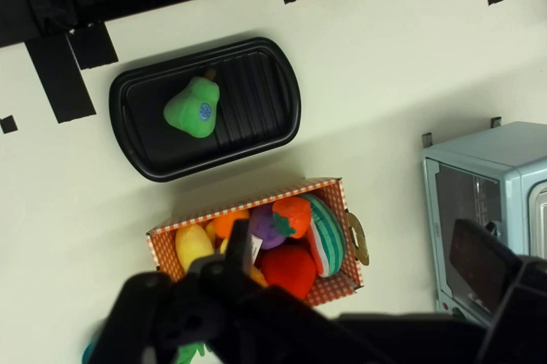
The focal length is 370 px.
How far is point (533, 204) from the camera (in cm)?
43.1
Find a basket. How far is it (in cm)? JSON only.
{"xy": [236, 207], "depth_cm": 48.4}
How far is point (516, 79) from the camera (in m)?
0.625
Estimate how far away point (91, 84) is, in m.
0.498
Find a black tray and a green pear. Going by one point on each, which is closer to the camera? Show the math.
Black tray: at (256, 96), depth ~ 54.1 cm
Green pear: at (193, 108), depth ~ 46.9 cm
Depths: 46.9 < 54.1
Closer to the camera: green pear
